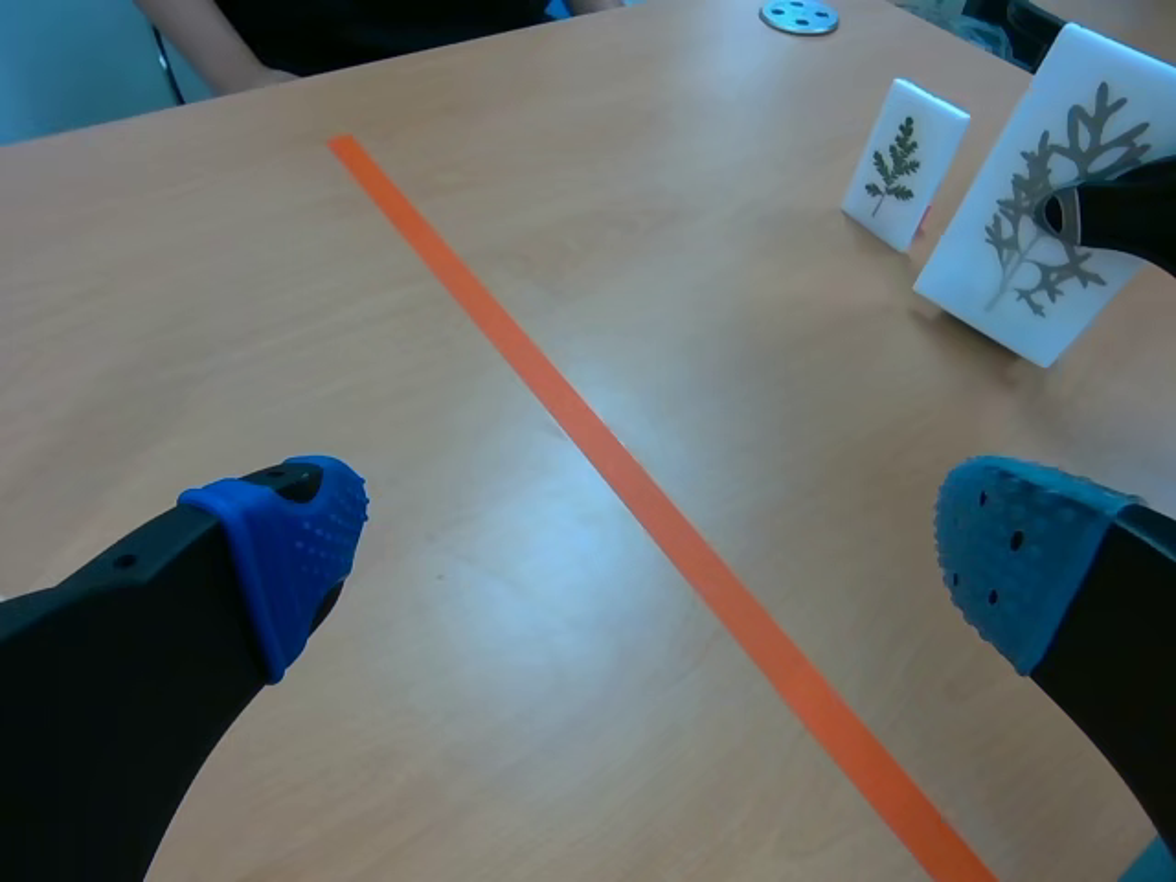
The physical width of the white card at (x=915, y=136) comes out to 53 mm.
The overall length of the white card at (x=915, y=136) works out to 87 mm.
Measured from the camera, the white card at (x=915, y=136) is 438 mm away.
